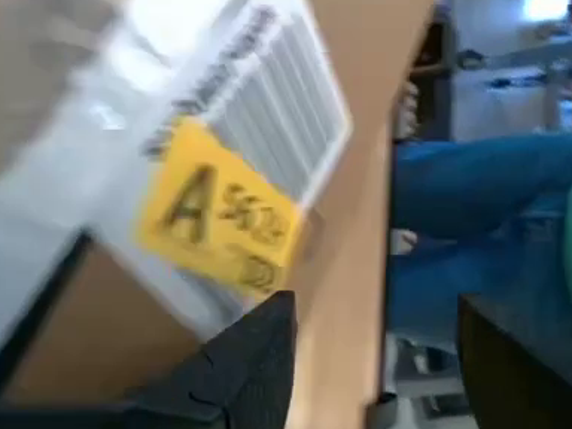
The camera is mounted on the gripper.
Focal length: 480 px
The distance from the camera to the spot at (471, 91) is 101.3 in.
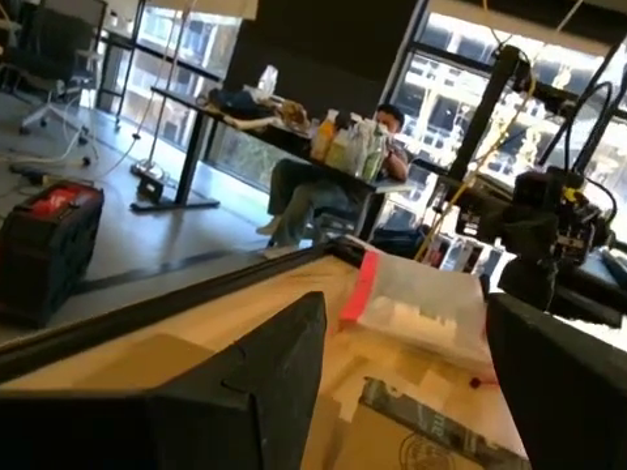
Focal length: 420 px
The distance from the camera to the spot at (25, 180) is 113.8 in.
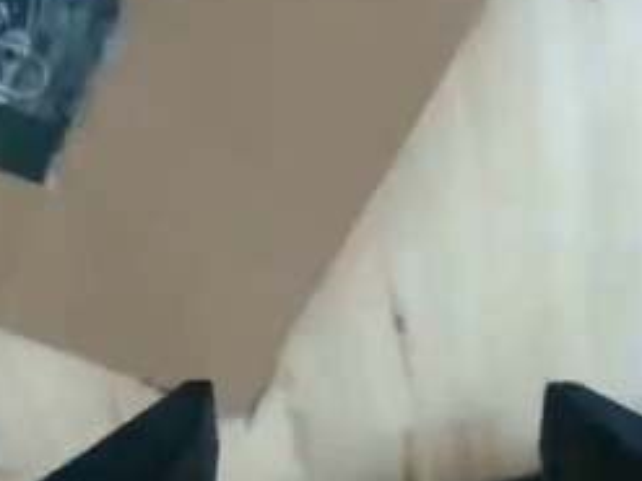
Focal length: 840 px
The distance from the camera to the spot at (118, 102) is 10.9 in.
